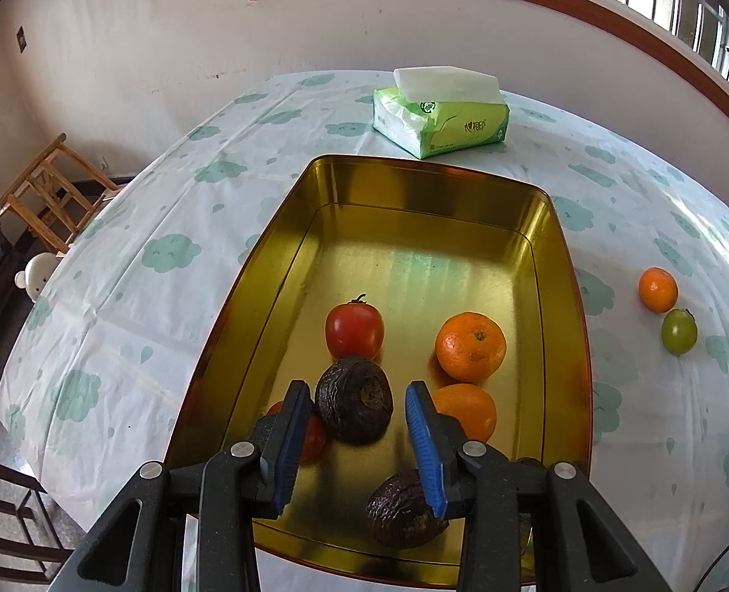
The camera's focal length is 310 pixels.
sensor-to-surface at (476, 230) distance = 0.234 m
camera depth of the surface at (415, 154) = 0.297 m
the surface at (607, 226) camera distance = 0.244 m
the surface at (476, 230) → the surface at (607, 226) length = 0.161 m
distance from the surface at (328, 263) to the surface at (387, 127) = 0.196 m
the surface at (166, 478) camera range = 0.059 m
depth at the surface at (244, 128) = 0.373 m
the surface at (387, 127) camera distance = 0.313 m
